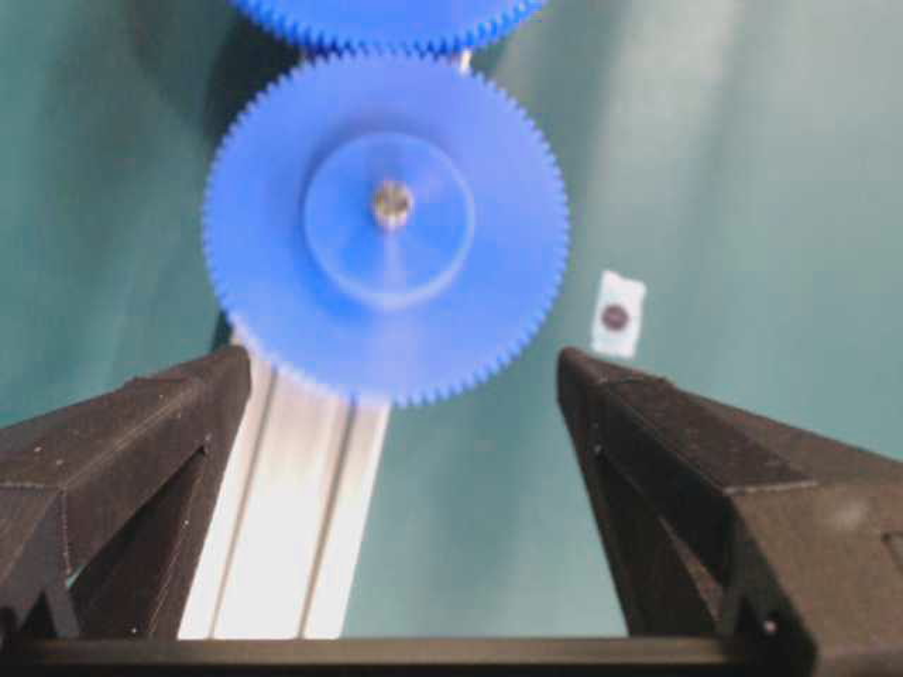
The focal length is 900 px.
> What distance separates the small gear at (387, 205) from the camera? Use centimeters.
26.9
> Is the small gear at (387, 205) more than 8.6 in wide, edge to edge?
No.
